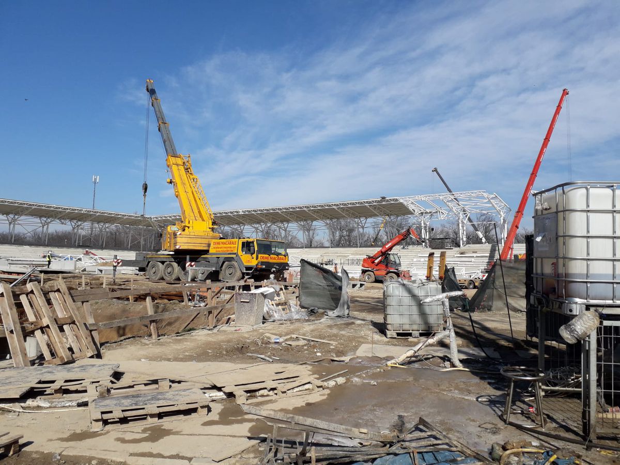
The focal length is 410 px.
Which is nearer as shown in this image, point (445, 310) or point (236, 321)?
point (445, 310)

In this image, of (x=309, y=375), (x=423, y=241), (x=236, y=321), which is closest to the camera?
(x=309, y=375)

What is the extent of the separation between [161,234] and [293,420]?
24215mm

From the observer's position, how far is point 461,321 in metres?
13.6

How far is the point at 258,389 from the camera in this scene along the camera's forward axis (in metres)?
6.14

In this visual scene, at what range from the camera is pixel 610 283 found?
484cm

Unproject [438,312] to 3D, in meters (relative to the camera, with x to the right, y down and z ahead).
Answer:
(3.27, 2.03, 10.50)

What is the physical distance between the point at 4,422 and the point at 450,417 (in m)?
5.47

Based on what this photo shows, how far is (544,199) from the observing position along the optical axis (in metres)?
5.84

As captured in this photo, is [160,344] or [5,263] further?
[5,263]

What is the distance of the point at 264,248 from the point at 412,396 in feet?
56.7

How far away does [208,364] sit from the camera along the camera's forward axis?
773 cm

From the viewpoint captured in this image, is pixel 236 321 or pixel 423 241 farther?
pixel 423 241

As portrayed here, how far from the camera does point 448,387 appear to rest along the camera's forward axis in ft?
21.8

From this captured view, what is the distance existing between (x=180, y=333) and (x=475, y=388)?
7661 mm

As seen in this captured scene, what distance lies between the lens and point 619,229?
4.88 meters

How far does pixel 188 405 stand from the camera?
5223 millimetres

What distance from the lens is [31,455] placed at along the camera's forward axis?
4.16 meters

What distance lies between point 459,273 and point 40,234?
6052 centimetres

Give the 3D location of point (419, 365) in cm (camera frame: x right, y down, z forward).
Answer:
(211, 257, 800)

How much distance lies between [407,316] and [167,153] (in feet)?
68.3

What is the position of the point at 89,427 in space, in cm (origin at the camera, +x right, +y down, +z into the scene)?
(-260, 229, 486)

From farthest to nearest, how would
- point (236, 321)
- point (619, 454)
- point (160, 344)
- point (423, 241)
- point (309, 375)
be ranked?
point (423, 241), point (236, 321), point (160, 344), point (309, 375), point (619, 454)
